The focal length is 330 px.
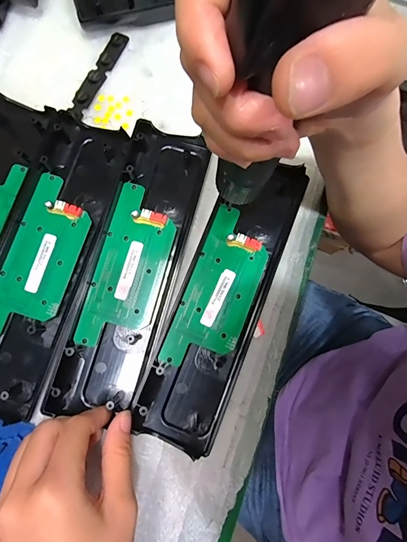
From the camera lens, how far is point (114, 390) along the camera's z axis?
0.259 meters

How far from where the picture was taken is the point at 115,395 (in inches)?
10.18

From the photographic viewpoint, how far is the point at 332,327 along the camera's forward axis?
0.456 metres

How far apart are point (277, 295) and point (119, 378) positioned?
0.149m

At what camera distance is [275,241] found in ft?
0.929

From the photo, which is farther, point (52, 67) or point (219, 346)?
point (52, 67)

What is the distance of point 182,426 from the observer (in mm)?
254

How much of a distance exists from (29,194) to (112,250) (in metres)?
0.086

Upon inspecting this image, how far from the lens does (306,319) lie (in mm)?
463

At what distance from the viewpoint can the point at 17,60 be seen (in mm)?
305

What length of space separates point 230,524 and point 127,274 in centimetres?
21.4

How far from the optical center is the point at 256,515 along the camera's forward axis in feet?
1.344

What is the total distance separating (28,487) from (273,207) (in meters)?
0.259

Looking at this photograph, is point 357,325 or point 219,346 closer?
point 219,346

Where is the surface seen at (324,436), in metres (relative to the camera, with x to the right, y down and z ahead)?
(0.129, 0.176, 0.345)

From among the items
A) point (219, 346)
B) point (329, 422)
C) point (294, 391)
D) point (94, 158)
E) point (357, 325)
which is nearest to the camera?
point (219, 346)

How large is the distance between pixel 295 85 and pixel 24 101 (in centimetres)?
29.7

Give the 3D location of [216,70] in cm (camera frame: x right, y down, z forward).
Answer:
(0.4, -6.3, 10.2)

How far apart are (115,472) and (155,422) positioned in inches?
2.07

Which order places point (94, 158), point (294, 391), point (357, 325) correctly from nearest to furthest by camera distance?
point (94, 158) < point (294, 391) < point (357, 325)

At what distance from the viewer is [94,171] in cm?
28.6

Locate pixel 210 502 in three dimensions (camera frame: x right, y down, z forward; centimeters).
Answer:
(0.5, 17.8, 25.1)

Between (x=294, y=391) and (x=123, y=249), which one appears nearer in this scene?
(x=123, y=249)
